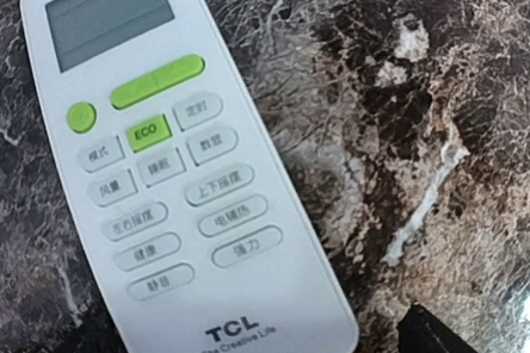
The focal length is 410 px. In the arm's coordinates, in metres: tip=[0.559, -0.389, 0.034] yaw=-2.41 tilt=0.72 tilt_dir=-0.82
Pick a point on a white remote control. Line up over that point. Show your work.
White remote control: at (227, 303)
Where the gripper would land: (260, 334)
Error right in the image ≈ -0.008 m
Error up in the image ≈ 0.009 m
Image right, in the arm's axes = (cos(yaw), sin(yaw)) = (cos(-2.41), sin(-2.41)) = (-0.744, -0.668)
Image up, in the arm's axes = (-sin(yaw), cos(yaw)) = (0.668, -0.744)
Move = error right × image right + error up × image up = -0.008 × (-0.744, -0.668) + 0.009 × (0.668, -0.744) = (0.012, -0.001) m
New position = tip + move = (0.559, -0.389) + (0.012, -0.001) = (0.571, -0.390) m
Length of the move = √(0.012² + (-0.001)²) = 0.012 m
Lined up before the move (within 0.02 m)? 0.012 < 0.02, so yes
